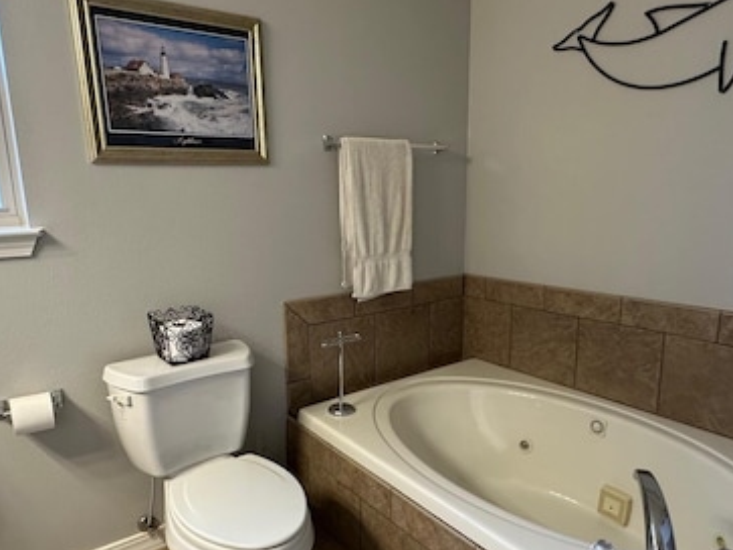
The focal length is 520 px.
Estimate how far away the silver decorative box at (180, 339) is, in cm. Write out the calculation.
Edge pixels: (148, 326), (214, 326)
Actual span ≈ 20.8 cm
Span in pixels = 214 - 148 = 66 px
Distance = focal length × actual span / span in pixels = 520 × 20.8 / 66 = 163.9 cm
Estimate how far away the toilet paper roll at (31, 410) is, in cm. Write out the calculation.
Edge pixels: (8, 412), (55, 412)
Actual span ≈ 13.7 cm
Span in pixels = 55 - 8 = 47 px
Distance = focal length × actual span / span in pixels = 520 × 13.7 / 47 = 151.6 cm
